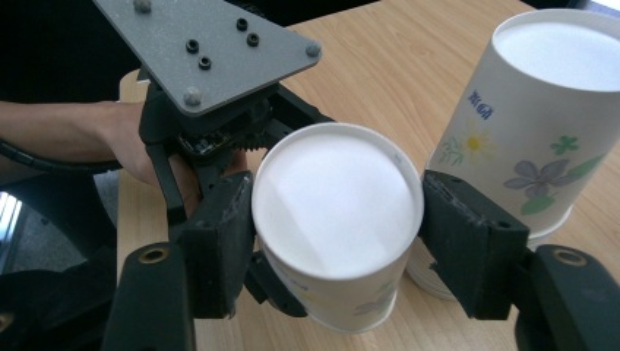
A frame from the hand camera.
farther from camera (the point at (334,110) vs the point at (319,198)): The point at (334,110).
farther from camera (the point at (617,176) vs the point at (449,25)): The point at (449,25).
farther from camera (the point at (234,60) vs the point at (268,244)): The point at (234,60).
the point at (212,95) camera distance: 4.9 inches.
